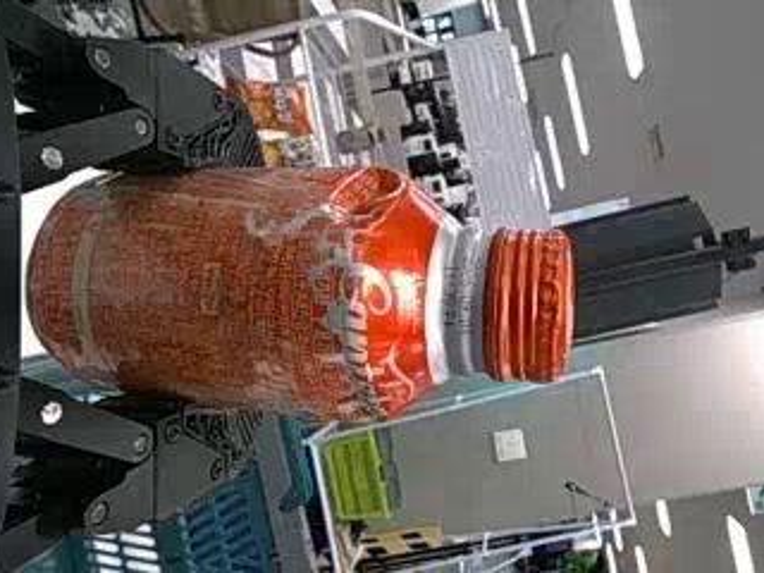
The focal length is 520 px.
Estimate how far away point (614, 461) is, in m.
2.15
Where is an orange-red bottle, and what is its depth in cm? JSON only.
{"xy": [268, 290], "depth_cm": 12.3}
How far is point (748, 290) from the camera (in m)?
2.89
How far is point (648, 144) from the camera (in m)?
4.28
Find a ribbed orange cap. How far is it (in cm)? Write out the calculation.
Location: (528, 278)
Endpoints: (528, 230), (528, 380)
Apparent size = 380 - 230 = 150 px
Real size ≈ 4.0 cm
Distance = focal length × real size / apparent size = 520 × 4.0 / 150 = 13.9 cm
